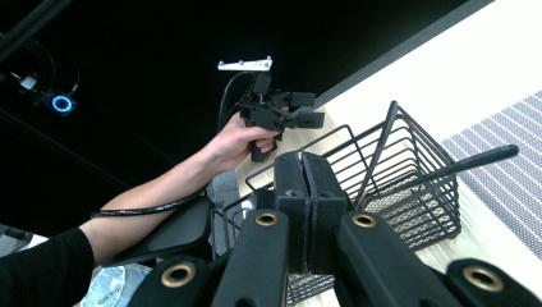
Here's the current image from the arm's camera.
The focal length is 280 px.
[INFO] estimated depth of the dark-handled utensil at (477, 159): 178 mm
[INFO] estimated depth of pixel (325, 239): 80 mm
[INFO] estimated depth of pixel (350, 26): 1075 mm
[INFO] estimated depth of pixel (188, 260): 60 mm
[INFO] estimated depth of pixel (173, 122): 1231 mm
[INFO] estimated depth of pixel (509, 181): 292 mm
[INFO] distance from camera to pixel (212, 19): 940 mm
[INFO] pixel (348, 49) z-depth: 1142 mm
